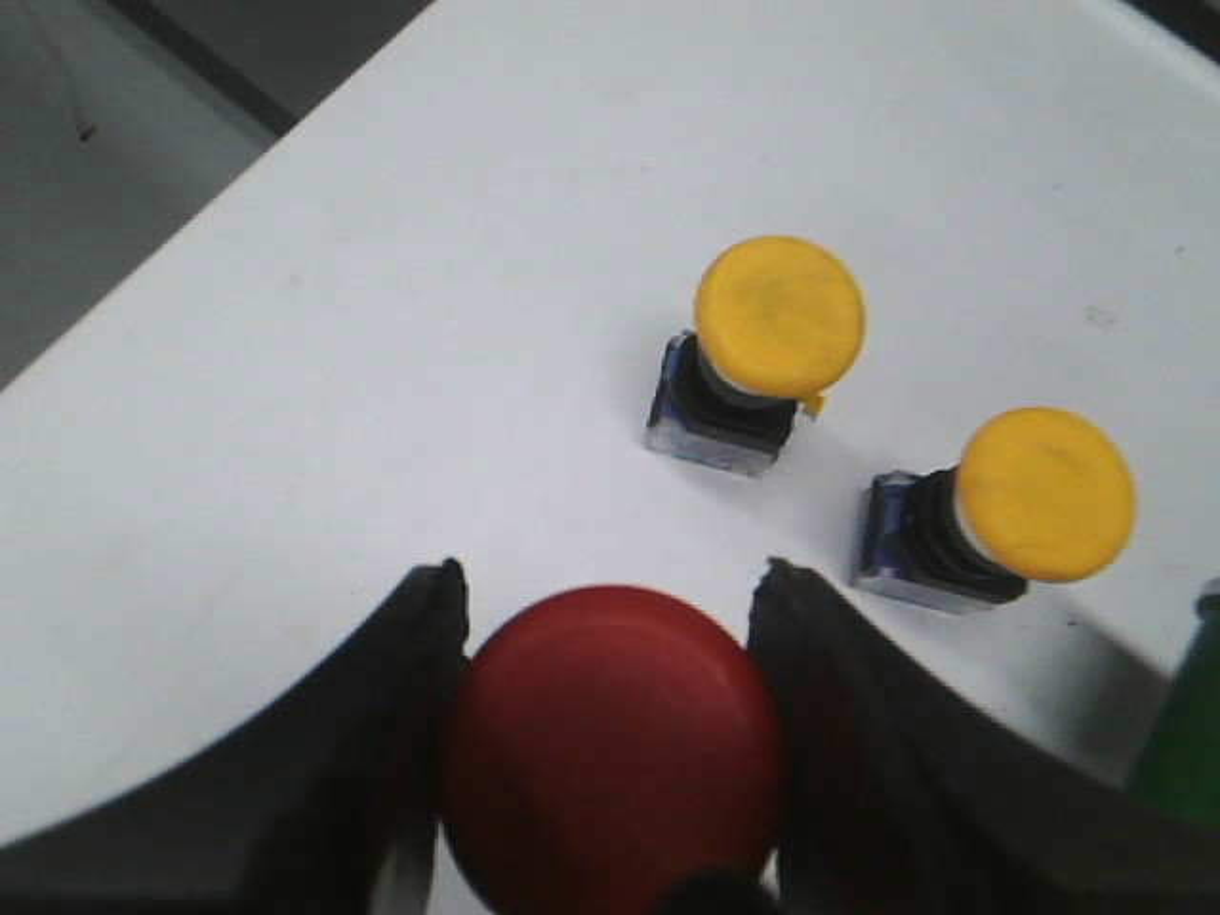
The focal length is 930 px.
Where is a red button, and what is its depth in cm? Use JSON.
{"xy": [616, 771], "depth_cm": 9.8}
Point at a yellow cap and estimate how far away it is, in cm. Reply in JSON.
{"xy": [1043, 481], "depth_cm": 19.9}
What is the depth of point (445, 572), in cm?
12.0
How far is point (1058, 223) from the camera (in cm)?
31.0
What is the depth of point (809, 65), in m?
0.321
